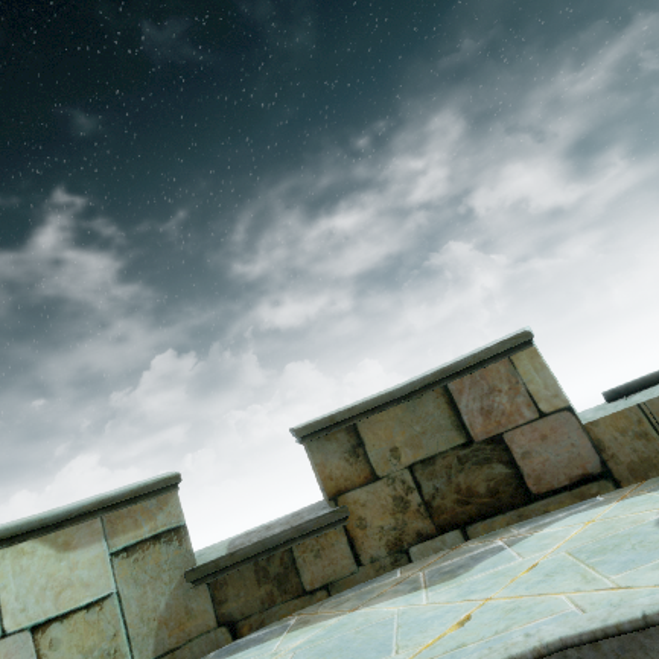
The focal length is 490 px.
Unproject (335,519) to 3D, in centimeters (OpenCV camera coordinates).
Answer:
(2, 173, 459)

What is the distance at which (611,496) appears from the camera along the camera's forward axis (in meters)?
4.17

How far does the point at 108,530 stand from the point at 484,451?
3.37 metres

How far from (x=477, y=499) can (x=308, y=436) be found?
160 centimetres

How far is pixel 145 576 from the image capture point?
13.2ft

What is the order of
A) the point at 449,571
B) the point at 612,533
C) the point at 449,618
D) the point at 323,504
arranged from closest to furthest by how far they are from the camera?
the point at 449,618 → the point at 612,533 → the point at 449,571 → the point at 323,504

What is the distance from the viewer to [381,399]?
193 inches

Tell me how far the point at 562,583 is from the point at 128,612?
3179 mm

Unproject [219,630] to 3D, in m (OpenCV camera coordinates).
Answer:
(-0.94, 2.50, 4.12)

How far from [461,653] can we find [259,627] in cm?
255

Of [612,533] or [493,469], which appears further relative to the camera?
[493,469]

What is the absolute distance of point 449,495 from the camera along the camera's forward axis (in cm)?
469

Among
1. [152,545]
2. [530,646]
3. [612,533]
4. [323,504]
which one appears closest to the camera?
[530,646]

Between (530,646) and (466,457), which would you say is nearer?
(530,646)

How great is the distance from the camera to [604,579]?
8.21 ft

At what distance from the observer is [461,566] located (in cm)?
374

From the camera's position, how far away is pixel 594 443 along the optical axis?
175 inches

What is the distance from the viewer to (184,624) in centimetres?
403

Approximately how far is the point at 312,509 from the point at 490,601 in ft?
8.01

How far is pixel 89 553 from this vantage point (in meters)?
3.91

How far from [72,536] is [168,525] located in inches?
30.9

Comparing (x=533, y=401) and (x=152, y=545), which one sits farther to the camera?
(x=533, y=401)

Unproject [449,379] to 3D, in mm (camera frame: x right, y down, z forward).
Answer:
(1108, 477, 4865)
